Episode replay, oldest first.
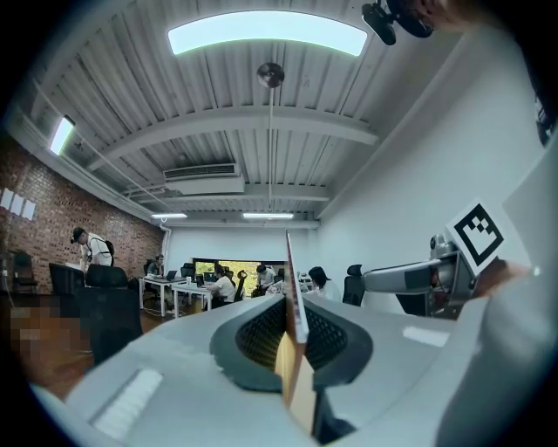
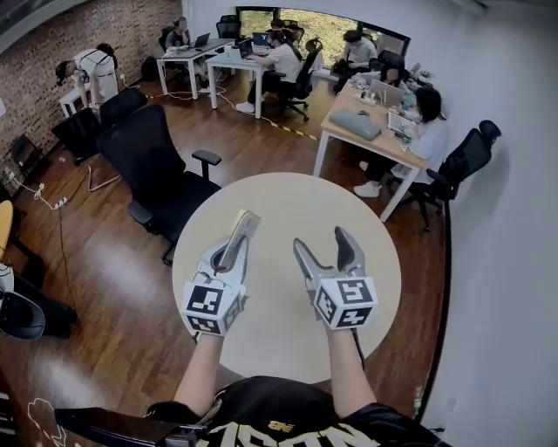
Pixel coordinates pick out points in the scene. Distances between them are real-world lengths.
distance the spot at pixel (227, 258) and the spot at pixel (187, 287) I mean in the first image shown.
2.18m

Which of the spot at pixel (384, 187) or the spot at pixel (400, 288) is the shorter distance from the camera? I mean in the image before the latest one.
The spot at pixel (400, 288)

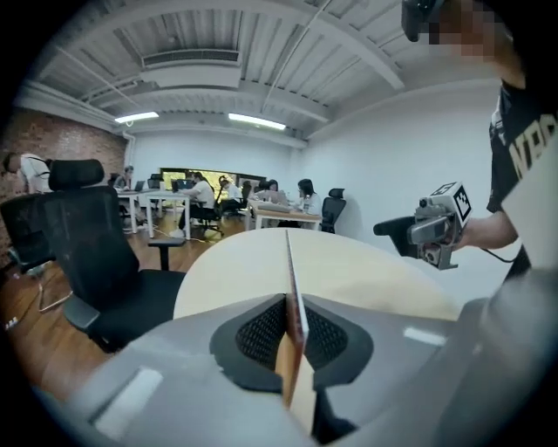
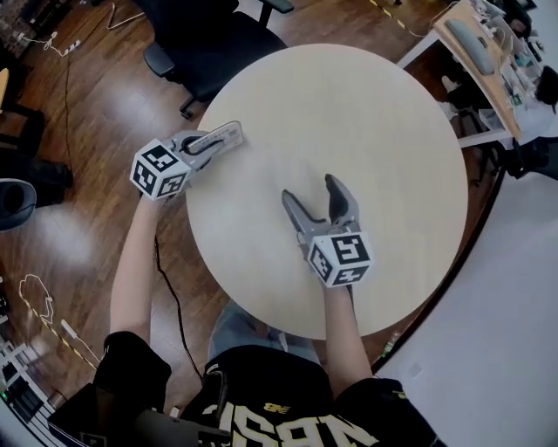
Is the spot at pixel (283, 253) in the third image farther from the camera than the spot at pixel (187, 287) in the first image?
No

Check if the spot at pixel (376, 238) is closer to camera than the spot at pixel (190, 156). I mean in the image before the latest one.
Yes

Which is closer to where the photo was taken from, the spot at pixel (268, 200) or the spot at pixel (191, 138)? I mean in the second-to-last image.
The spot at pixel (268, 200)

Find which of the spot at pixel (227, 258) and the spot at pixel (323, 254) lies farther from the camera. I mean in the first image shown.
The spot at pixel (227, 258)

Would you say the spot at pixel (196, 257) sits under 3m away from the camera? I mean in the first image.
No

